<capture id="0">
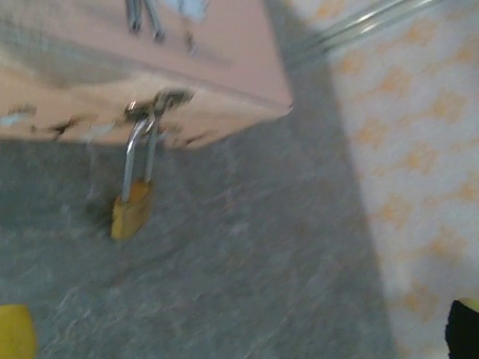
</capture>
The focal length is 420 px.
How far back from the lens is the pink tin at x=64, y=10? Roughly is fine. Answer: around 142 mm
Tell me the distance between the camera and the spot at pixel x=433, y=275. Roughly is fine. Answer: around 632 mm
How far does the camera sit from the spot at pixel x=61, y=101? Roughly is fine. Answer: around 174 mm
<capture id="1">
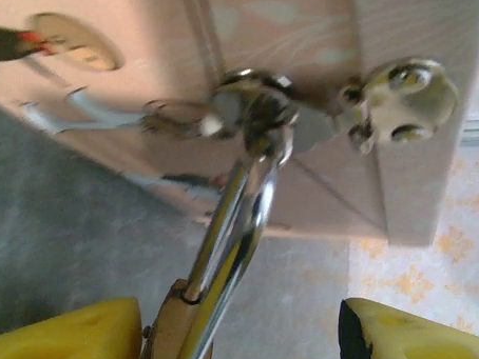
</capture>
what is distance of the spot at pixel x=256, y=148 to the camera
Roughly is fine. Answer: around 66 mm
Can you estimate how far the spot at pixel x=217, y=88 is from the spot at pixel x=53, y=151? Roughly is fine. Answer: around 53 mm
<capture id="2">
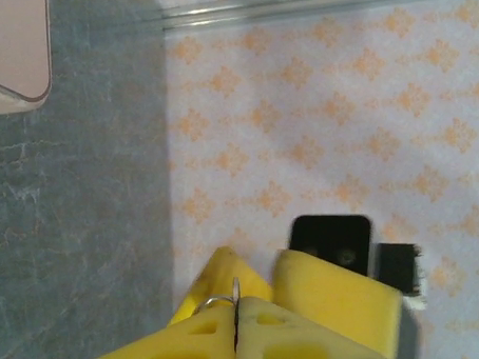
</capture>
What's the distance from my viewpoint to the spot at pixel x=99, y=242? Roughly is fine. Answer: around 372 mm
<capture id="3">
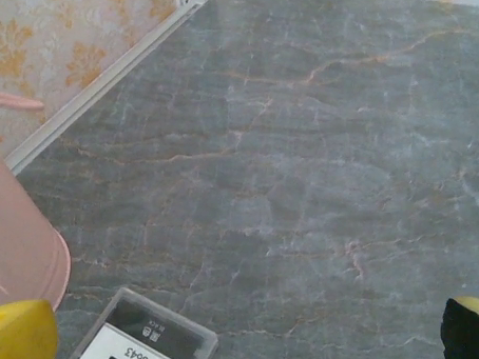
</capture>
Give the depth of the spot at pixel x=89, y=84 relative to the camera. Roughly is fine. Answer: around 419 mm
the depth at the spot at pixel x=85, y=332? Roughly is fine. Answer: around 203 mm
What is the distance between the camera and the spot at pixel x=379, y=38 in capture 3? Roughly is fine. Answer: around 353 mm
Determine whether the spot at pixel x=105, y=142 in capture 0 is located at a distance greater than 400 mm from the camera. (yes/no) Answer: no
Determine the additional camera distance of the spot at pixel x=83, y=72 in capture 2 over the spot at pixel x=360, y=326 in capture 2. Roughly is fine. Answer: around 268 mm
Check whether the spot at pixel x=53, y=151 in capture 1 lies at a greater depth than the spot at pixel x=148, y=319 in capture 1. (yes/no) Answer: no
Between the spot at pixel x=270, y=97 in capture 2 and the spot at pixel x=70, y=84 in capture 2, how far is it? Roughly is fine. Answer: around 419 mm
